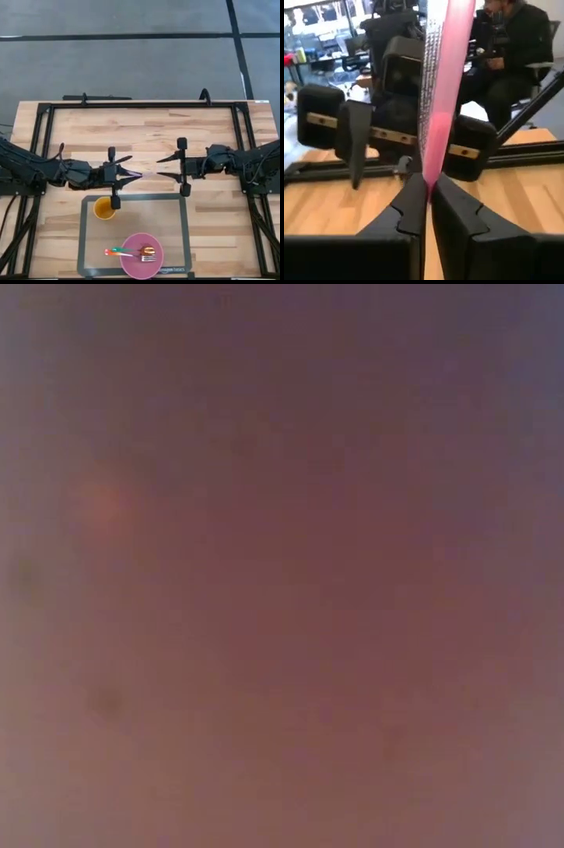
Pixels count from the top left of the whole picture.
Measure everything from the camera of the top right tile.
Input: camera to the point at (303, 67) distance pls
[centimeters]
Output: 411.5 cm or so.
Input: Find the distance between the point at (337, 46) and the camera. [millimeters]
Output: 4070 mm.
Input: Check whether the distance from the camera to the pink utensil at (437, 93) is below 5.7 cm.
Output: No
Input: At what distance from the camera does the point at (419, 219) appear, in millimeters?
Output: 66 mm or so.
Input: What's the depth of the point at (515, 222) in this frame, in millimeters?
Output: That's 456 mm.
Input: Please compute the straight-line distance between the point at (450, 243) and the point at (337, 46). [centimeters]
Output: About 453.1 cm, straight-line.
